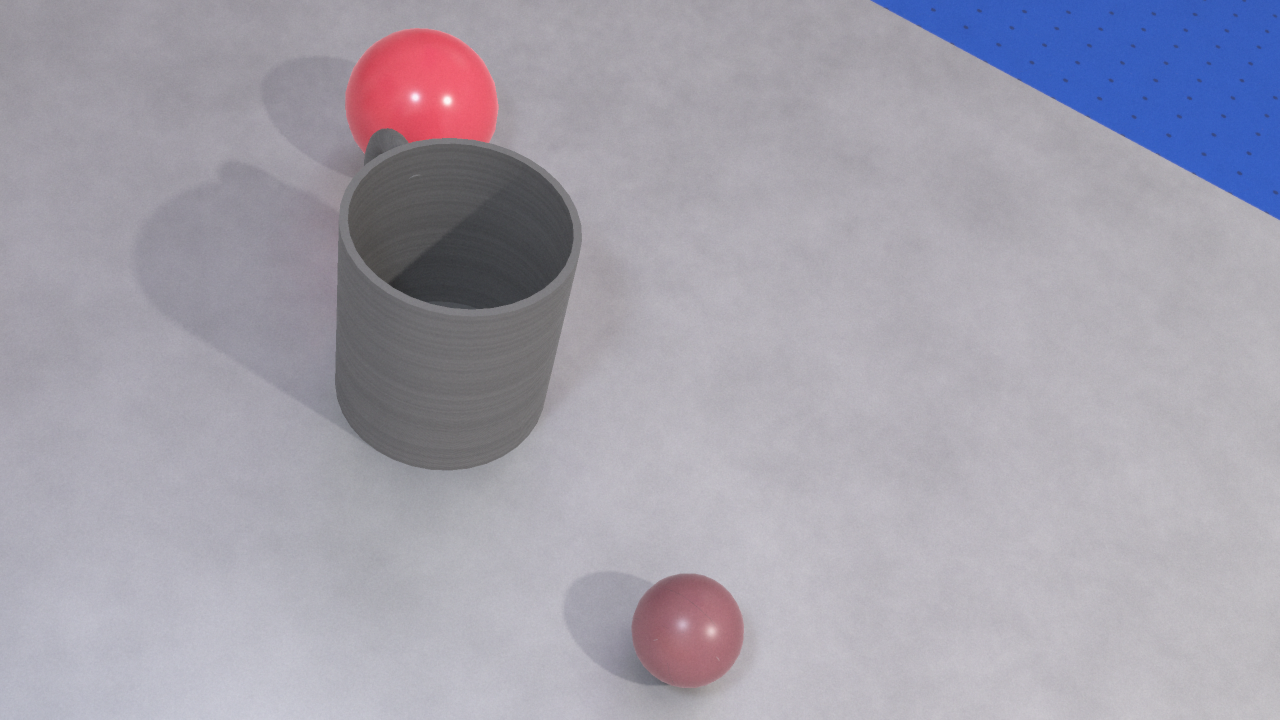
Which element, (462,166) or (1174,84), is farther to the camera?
(1174,84)

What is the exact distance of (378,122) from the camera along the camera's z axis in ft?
1.812

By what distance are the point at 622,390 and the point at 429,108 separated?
143 millimetres

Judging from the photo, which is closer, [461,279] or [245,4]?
[461,279]

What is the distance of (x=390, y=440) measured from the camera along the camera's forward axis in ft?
1.631

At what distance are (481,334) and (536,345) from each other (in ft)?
0.097

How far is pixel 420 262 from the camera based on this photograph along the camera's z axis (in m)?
0.530

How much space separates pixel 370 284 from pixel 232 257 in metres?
0.141

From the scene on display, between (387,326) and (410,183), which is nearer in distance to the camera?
(387,326)

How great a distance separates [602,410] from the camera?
54.0 cm

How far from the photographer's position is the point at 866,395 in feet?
1.878

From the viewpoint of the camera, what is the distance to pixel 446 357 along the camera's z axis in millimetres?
451

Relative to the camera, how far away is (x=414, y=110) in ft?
1.798

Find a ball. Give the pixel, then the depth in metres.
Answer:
[687, 630], 0.444 metres

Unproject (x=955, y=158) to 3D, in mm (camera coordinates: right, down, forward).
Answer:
(164, -105, 683)

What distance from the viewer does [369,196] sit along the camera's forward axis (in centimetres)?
47.6

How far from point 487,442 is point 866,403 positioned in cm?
17.2

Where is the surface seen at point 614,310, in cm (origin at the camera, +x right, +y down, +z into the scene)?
(-1.1, -2.2, 57.4)
